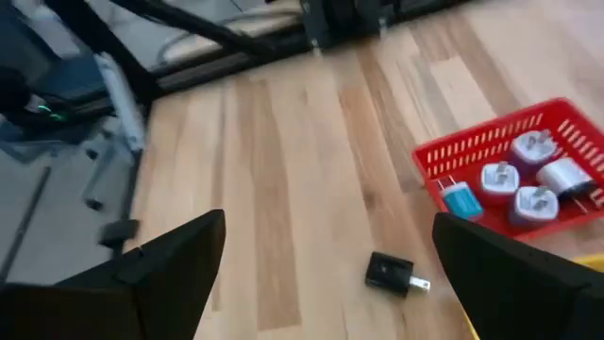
<question>Along the viewing direction, how far away is the surface at (180, 294) (inches)? No need to be exact. Return JSON.</question>
<answer>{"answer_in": 3}</answer>
<question>Is the surface at (318, 107) or is the surface at (83, 234) the farther one from the camera? Return JSON.</question>
<answer>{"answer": "surface at (83, 234)"}</answer>
<question>Could you check which is nearer to the camera, the surface at (244, 252) or the surface at (501, 131)? Return JSON.</question>
<answer>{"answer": "surface at (501, 131)"}</answer>
<question>From where this photo was taken, how far away is the surface at (216, 159) (inches)? No need to be exact. Return JSON.</question>
<answer>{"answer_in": 17}</answer>
<question>Checking: how far is the surface at (466, 146) from my camera right now (inches)? No need to be exact. Return JSON.</question>
<answer>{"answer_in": 12}</answer>
<question>Give an estimate of the distance between the surface at (466, 146) and the surface at (83, 234). In inches, please. No need to be exact. Return JSON.</question>
<answer>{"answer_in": 69}</answer>
